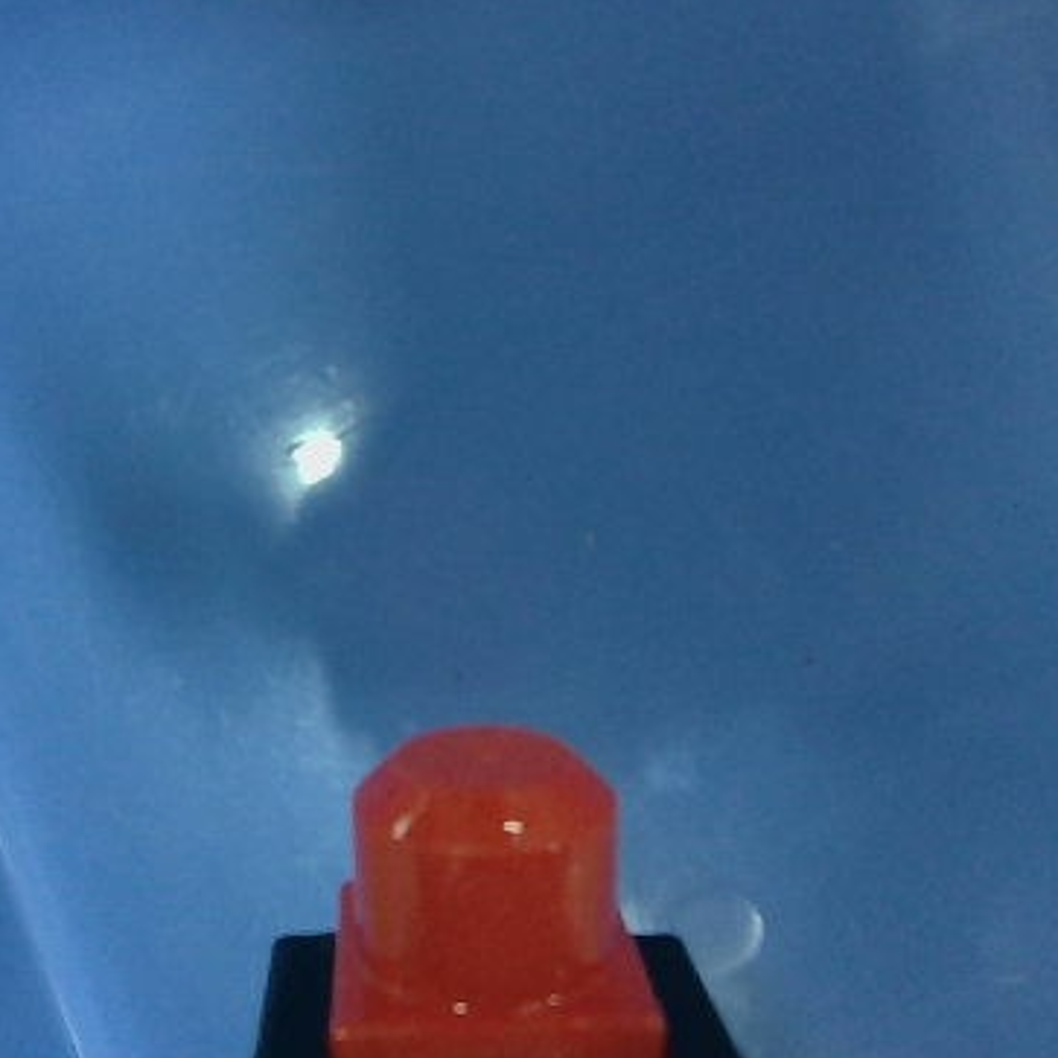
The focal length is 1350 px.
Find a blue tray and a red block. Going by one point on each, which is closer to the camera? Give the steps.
Blue tray: pixel (161, 322), depth ≈ 20.1 cm
Red block: pixel (496, 1021), depth ≈ 12.2 cm
Comparison: 12.2 < 20.1
Closer to the camera: red block
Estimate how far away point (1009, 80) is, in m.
0.19
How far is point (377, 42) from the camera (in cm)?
19.1
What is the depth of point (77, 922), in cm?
22.3
